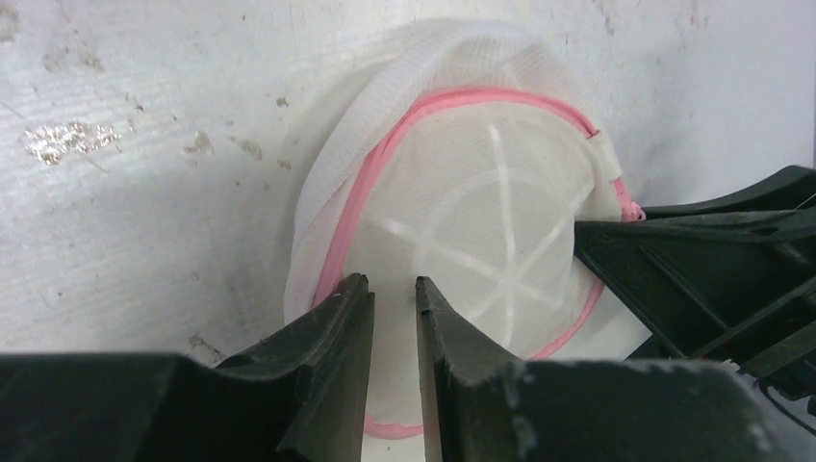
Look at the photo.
Robot, is the laundry bag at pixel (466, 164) under 4 cm from your finger tips?

no

